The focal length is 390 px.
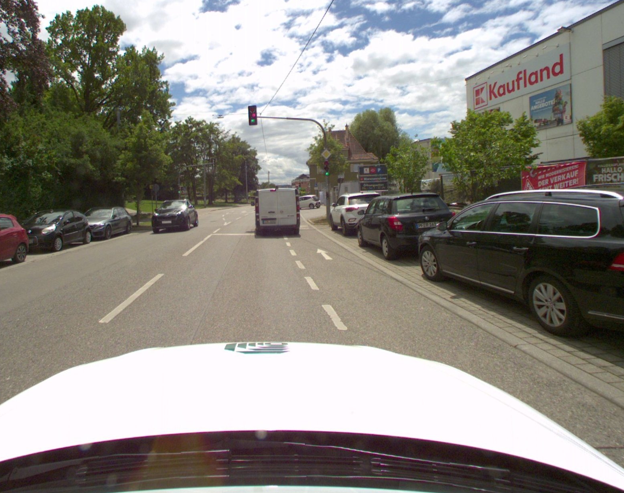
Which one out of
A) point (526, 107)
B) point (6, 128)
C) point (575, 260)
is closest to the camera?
point (575, 260)

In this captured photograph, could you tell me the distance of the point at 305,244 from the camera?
42.1ft

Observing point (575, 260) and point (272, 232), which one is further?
point (272, 232)

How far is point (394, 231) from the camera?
9151mm

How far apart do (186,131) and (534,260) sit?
68.8 meters

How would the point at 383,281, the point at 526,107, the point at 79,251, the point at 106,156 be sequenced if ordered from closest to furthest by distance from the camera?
the point at 383,281
the point at 79,251
the point at 106,156
the point at 526,107

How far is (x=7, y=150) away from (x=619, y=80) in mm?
32776

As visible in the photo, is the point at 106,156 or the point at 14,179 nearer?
the point at 14,179

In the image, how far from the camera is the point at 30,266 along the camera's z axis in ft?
31.5

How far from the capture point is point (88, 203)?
2271 centimetres

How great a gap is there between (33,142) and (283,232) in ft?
41.1

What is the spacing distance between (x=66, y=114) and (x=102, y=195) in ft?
20.6

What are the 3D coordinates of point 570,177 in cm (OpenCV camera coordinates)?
(984, -278, 1669)

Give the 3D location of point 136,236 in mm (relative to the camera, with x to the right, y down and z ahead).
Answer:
(-7994, -387, 16692)

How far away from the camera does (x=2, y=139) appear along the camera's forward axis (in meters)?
15.3

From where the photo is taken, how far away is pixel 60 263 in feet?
32.4

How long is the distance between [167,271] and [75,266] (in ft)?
9.93

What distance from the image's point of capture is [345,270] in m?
8.40

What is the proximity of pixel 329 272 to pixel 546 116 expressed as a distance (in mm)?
28078

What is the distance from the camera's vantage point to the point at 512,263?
16.6 ft

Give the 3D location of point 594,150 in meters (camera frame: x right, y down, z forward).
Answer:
(12.17, -4.28, 18.87)

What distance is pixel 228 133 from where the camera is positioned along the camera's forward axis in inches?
2959
